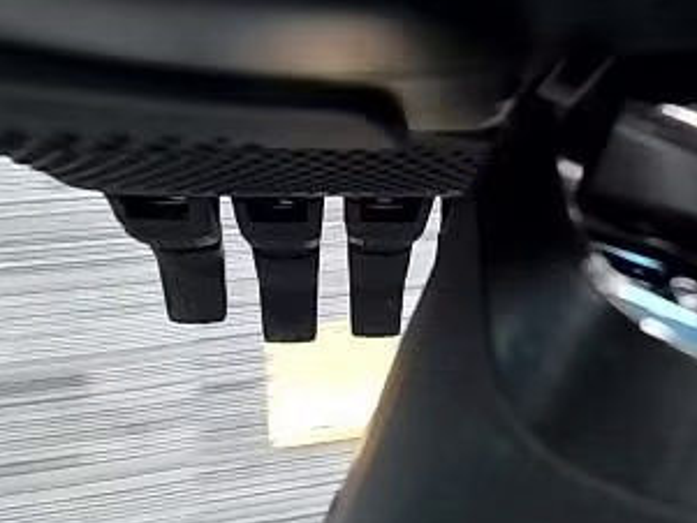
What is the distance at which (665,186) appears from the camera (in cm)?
6.4

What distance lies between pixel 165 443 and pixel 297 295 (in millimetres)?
479

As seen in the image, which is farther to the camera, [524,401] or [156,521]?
[156,521]

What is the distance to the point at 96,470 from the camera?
0.59 m

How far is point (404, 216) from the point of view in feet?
0.41

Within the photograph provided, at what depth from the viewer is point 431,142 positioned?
0.241 feet

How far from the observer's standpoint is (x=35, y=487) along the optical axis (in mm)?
584

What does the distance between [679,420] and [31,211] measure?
0.68 m

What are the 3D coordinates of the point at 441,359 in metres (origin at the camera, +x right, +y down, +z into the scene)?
(0.010, 0.010, 0.071)

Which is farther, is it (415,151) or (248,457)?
(248,457)

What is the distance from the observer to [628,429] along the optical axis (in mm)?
62

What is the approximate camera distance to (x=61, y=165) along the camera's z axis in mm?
81

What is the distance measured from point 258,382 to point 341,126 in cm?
56.2

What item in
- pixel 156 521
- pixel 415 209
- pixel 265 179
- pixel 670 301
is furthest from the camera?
pixel 156 521

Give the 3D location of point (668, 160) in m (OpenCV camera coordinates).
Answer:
(0.030, -0.009, 0.063)

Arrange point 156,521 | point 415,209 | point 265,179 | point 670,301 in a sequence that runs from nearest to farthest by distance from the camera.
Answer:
1. point 670,301
2. point 265,179
3. point 415,209
4. point 156,521

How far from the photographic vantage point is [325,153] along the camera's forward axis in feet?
0.26

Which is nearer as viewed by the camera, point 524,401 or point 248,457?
point 524,401

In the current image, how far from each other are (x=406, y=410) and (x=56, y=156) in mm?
46

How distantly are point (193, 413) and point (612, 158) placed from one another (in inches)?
22.72

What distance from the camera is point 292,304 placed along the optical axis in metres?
0.16

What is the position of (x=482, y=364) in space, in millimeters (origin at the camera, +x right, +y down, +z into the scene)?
(13, 10, 68)

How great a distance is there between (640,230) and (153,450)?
58.2cm
